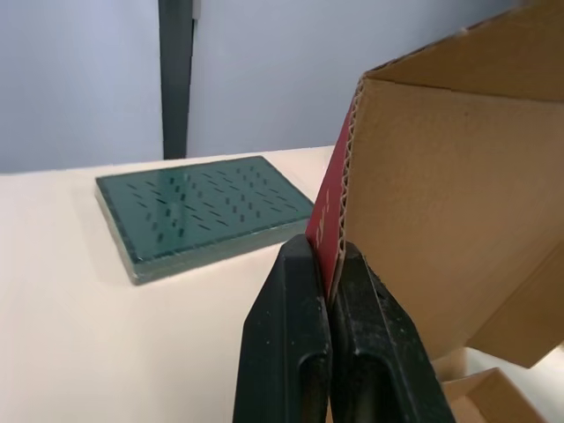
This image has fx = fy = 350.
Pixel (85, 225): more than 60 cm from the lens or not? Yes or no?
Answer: No
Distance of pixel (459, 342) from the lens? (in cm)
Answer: 30.3
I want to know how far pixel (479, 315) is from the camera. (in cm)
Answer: 28.5
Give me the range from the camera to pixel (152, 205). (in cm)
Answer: 39.4
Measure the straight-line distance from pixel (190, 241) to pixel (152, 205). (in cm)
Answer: 7.5
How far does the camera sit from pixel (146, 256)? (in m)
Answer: 0.329
